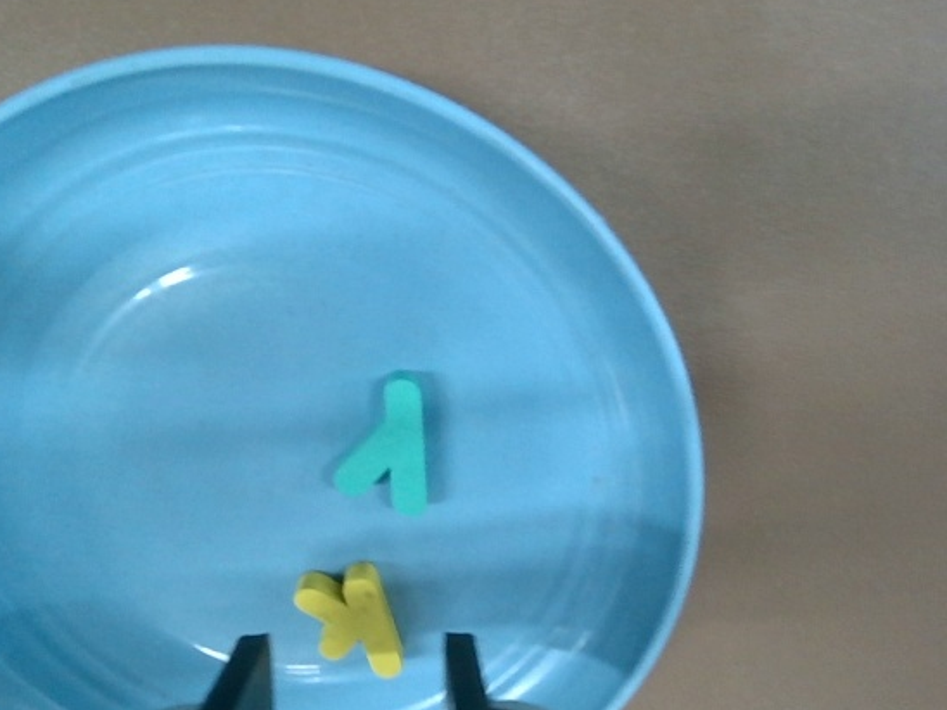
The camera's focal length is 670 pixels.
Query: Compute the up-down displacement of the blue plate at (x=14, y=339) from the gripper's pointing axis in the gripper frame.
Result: Shift 8.1 centimeters up to line up.
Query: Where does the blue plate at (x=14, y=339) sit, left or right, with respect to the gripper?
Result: Pretty sure it's left.
